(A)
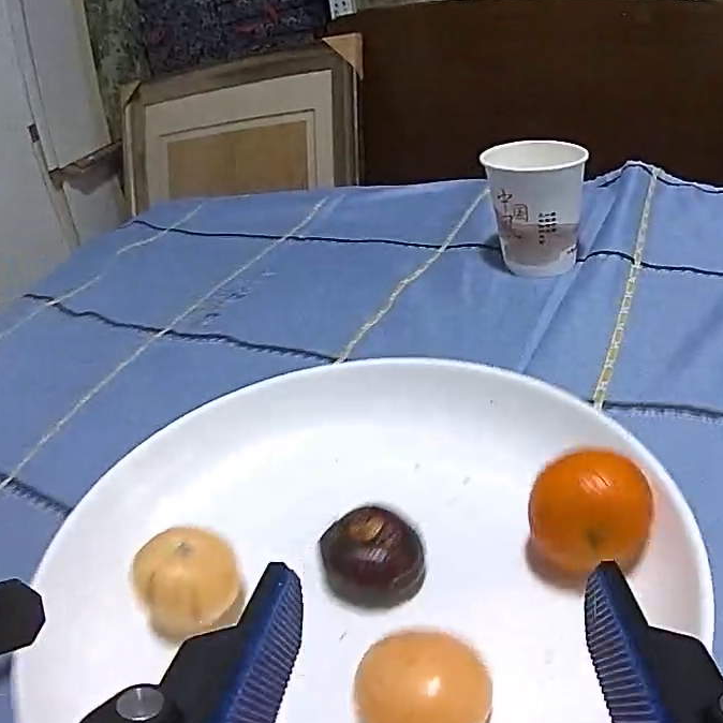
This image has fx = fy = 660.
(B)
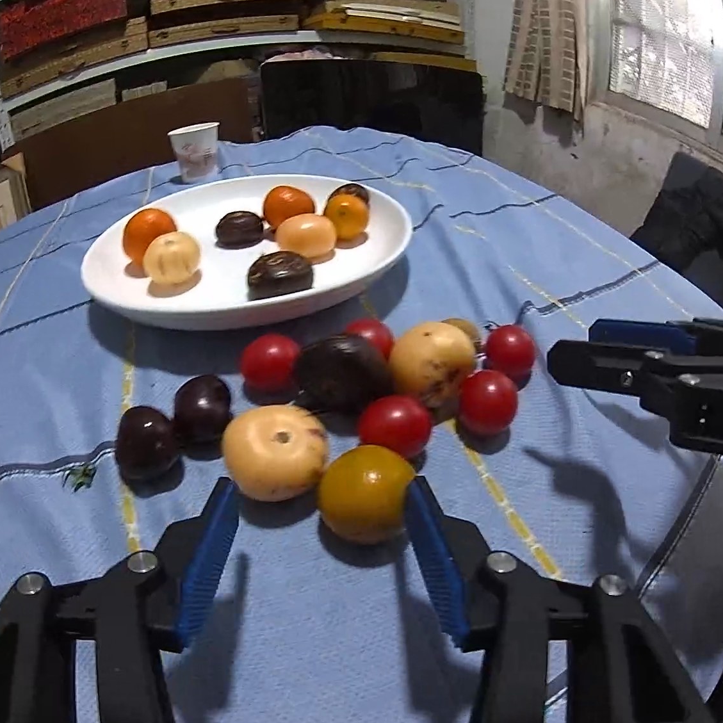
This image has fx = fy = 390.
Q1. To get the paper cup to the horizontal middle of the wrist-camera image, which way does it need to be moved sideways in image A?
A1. left

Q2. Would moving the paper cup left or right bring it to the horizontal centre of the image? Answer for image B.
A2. right

